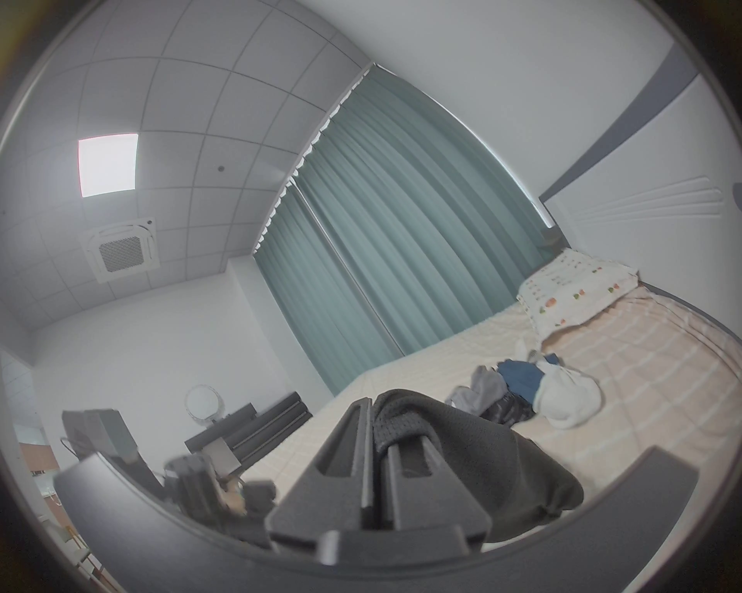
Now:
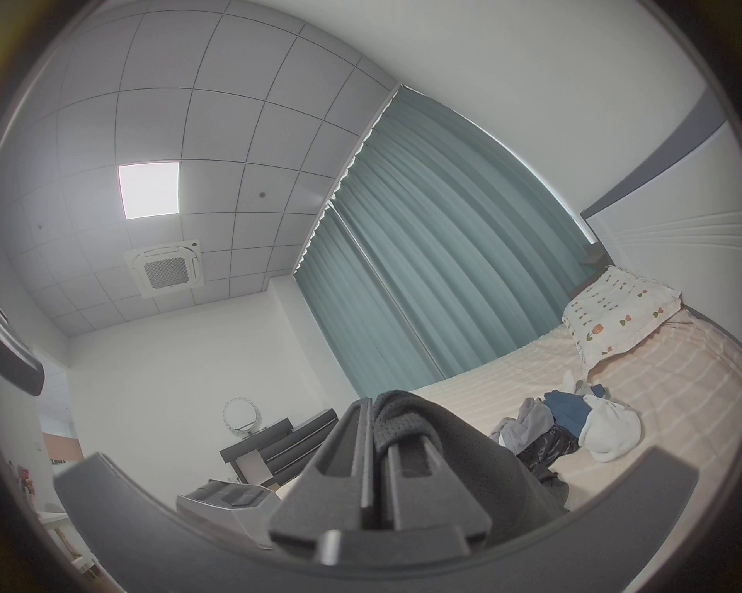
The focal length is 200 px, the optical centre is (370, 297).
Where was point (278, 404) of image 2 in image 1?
[240, 389]
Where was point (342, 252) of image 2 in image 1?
[303, 230]
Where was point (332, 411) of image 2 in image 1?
[295, 394]
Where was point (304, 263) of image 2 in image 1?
[264, 242]
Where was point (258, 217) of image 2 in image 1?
[216, 193]
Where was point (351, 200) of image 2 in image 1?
[314, 177]
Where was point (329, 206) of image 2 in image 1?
[291, 183]
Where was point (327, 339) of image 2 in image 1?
[288, 321]
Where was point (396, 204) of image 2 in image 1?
[359, 182]
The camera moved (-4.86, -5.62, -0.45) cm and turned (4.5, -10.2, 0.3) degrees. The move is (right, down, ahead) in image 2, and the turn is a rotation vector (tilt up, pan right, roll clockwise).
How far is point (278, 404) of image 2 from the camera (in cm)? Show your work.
Same point in image 1: (240, 389)
Lens distortion: too large to triangulate
Estimated depth ≈ 265.1 cm
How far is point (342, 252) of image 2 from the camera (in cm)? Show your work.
Same point in image 1: (303, 230)
Lens distortion: small
Corrected for the turn = (303, 230) rotated by (-4.5, 10.2, -0.3) degrees = (341, 250)
Disparity in y = 250 − 252 = -2 px, too small to triangulate
Estimated depth ≈ 257.6 cm
